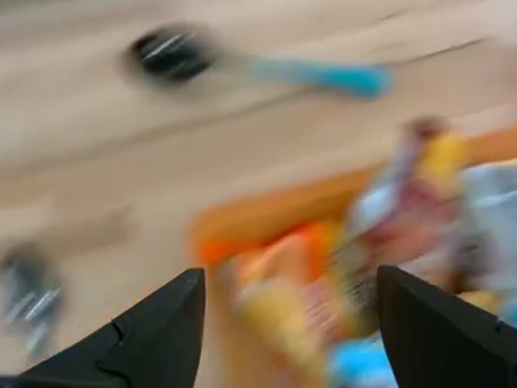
Input: How far are the fingers' ends from the blue handle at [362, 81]?
1: 0.076 meters 2: 0.494 meters 3: 0.265 meters 4: 0.142 meters
Output: 3
